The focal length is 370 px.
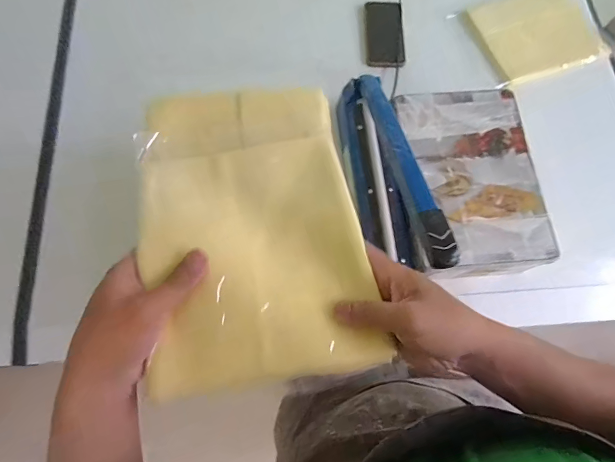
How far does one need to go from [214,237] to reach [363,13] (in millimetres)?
674

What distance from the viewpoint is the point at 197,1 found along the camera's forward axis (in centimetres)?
82.4

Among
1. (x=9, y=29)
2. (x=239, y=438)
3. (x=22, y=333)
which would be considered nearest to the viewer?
(x=239, y=438)

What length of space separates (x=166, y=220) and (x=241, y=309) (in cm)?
10.4

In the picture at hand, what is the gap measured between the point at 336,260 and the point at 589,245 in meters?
0.76

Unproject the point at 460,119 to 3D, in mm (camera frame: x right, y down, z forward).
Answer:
(256, -186, 608)

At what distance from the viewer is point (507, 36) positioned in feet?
2.72

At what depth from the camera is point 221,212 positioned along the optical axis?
34.5 cm

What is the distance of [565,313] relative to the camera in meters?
0.81

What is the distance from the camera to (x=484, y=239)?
54.7 centimetres

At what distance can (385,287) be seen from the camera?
0.32 meters

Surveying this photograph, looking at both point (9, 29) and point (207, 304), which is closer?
point (207, 304)

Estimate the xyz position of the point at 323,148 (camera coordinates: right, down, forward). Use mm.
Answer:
(17, -88, 388)

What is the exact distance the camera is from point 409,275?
0.31 m

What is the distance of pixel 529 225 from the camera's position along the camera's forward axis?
55.8cm

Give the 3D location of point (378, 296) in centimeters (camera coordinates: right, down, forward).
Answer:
(6.1, 5.6, 31.4)

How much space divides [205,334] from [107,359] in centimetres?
7.0

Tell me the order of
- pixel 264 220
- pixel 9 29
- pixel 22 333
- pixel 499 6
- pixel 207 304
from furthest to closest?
pixel 9 29 → pixel 499 6 → pixel 22 333 → pixel 264 220 → pixel 207 304

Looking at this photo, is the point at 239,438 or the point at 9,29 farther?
the point at 9,29

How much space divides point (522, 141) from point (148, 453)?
2.247 feet

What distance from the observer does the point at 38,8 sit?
970mm

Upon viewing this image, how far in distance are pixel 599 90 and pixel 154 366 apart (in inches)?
37.85

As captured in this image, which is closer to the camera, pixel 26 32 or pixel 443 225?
pixel 443 225
